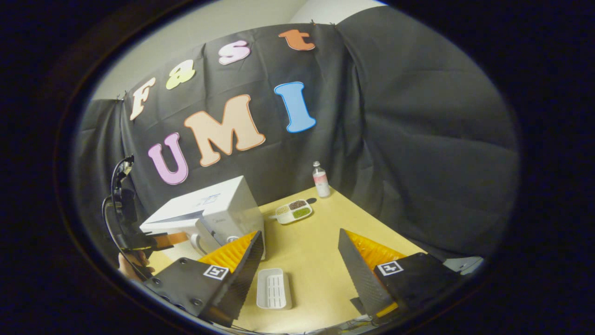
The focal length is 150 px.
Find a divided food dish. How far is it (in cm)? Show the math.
Pixel: (292, 211)
Edges: (276, 218), (310, 205)
Apparent size = √((310 - 276)² + (218 - 205)²) = 36 px
Actual size ≈ 16.4 cm
Distance = focal length × actual size / apparent size = 150 × 16.4 / 36 = 68.3 cm
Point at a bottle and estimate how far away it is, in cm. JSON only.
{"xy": [320, 179], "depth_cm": 66.4}
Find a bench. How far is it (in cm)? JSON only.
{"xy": [320, 242], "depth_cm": 42.7}
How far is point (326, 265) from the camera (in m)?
0.326
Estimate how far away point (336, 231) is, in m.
0.450
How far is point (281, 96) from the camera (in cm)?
66.6
